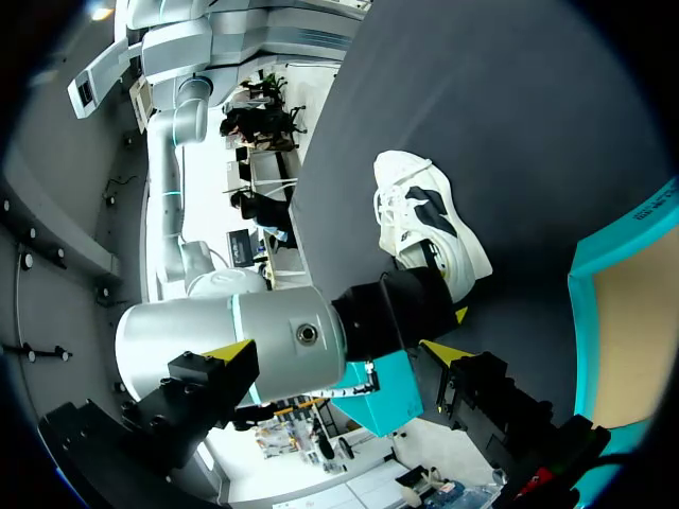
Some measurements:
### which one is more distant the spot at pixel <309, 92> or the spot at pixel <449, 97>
Of the spot at pixel <309, 92> and the spot at pixel <449, 97>, the one sitting further away is the spot at pixel <309, 92>.

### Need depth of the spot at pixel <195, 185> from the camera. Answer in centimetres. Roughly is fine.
Looking through the camera, the spot at pixel <195, 185> is about 327 centimeters away.

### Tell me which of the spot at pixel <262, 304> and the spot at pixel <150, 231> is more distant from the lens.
Seen from the camera, of the spot at pixel <262, 304> and the spot at pixel <150, 231> the further one is the spot at pixel <150, 231>.

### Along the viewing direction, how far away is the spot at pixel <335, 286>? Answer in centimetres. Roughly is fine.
The distance from the camera to the spot at pixel <335, 286> comes out to 83 centimeters.

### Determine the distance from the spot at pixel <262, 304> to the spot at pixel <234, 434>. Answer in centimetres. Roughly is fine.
Measured point to point, the spot at pixel <262, 304> and the spot at pixel <234, 434> are 366 centimeters apart.

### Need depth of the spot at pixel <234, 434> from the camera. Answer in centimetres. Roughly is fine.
From where the picture was taken, the spot at pixel <234, 434> is about 232 centimeters away.

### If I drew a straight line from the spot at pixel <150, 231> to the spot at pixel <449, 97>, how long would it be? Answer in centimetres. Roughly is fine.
The estimated distance from the spot at pixel <449, 97> to the spot at pixel <150, 231> is 371 centimeters.

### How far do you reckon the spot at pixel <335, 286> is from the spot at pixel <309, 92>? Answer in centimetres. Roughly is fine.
The distance from the spot at pixel <335, 286> to the spot at pixel <309, 92> is 296 centimeters.

